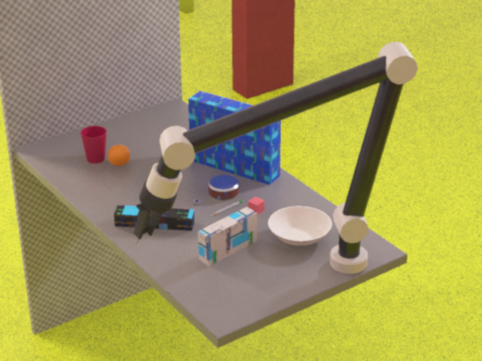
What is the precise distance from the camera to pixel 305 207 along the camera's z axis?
290.4 cm

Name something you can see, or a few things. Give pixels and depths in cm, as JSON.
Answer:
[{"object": "box", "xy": [227, 236], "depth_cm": 275.5}]

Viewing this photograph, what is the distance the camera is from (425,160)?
4.58 meters

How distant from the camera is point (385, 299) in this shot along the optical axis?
377.1cm

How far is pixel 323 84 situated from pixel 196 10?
362.8cm

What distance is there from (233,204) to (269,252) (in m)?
0.23

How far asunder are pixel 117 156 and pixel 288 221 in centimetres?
56.2

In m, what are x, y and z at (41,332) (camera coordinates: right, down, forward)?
(-0.654, 0.501, 3.630)

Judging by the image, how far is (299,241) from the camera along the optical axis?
9.087 feet

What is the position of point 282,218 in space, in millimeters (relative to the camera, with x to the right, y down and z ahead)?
(109, 100, 2893)

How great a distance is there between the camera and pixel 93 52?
129.34 inches

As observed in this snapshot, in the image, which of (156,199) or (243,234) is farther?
(243,234)

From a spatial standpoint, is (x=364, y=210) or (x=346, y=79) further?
(x=364, y=210)

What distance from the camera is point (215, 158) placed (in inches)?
123.81

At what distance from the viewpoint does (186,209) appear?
114.30 inches

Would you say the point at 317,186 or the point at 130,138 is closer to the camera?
the point at 130,138

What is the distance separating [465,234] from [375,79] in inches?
70.28

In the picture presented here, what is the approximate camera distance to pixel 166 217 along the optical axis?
2.87 metres
